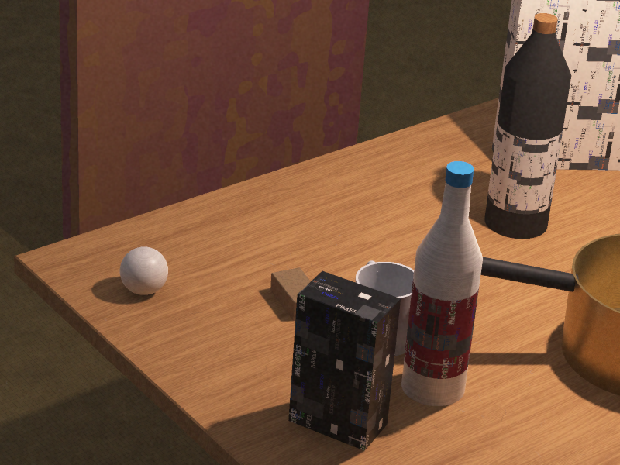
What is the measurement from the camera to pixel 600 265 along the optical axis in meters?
2.145

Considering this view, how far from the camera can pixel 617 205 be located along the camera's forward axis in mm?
2424

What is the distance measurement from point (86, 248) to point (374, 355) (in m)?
0.548

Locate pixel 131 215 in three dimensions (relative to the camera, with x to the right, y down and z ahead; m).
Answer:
(-0.344, -0.034, 3.279)

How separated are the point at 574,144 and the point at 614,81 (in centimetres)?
11.2

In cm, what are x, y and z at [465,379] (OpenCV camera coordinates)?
(18.3, 17.3, 200.7)

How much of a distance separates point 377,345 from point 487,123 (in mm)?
843

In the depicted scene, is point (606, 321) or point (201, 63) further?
point (201, 63)

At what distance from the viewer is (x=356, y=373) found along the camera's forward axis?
1874mm

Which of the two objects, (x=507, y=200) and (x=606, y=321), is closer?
(x=606, y=321)

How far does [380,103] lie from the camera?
4.021m

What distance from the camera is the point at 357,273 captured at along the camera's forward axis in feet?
6.799

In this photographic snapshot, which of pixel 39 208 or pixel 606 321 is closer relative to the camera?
pixel 606 321

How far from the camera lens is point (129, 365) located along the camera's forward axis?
204.1 centimetres

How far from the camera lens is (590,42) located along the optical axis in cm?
239.6

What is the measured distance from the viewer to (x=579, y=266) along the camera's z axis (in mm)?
2108

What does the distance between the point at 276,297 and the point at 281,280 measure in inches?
1.10
